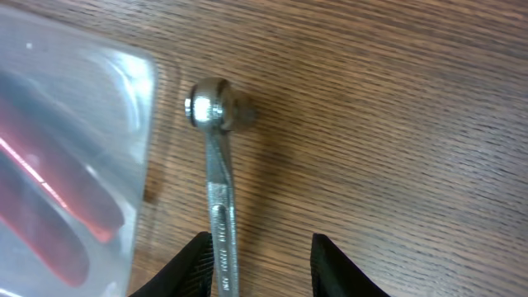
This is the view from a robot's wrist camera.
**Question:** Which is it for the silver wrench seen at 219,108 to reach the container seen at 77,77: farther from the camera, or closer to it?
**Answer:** farther

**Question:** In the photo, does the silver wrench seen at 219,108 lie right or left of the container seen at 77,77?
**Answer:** right

